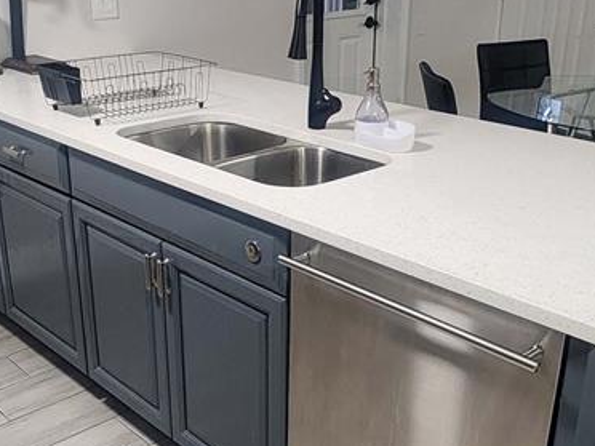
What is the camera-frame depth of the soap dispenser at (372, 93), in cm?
208.4
